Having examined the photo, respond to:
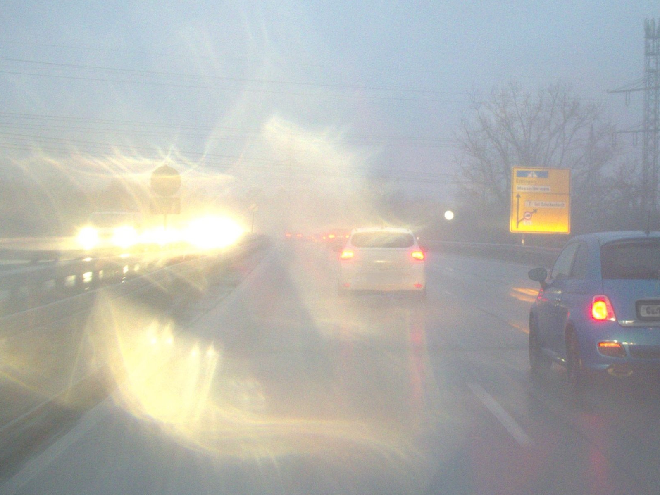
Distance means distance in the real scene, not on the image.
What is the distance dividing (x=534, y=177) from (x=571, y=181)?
73.1 inches

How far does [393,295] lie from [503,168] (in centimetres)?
4548

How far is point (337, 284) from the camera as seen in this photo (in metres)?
26.3

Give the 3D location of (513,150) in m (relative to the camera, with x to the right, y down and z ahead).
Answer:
(9.15, -4.82, 70.59)

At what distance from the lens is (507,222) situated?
70859 mm

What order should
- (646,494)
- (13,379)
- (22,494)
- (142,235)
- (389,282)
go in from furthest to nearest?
(142,235) > (389,282) > (13,379) > (646,494) > (22,494)

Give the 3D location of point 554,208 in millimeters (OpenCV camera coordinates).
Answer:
(11204, -1920, 70586)

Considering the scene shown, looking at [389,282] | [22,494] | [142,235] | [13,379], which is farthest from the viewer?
[142,235]

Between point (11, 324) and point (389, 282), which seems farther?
point (389, 282)

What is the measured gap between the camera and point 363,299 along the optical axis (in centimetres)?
2613

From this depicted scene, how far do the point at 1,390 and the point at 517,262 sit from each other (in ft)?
197

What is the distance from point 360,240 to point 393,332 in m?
1.80

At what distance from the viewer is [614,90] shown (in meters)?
69.7

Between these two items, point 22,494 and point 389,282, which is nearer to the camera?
point 22,494

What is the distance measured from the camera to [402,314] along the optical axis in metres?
26.1

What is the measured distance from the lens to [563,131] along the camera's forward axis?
70361 mm

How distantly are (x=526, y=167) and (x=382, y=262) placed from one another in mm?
45566

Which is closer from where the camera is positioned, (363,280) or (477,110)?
(363,280)

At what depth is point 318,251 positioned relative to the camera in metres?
26.2

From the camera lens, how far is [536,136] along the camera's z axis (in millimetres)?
70533

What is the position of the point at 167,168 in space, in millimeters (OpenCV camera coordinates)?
(-3968, -1917, 34752)

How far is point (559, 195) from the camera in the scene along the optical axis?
70582mm

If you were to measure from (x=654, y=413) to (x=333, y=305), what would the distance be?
14.6 meters
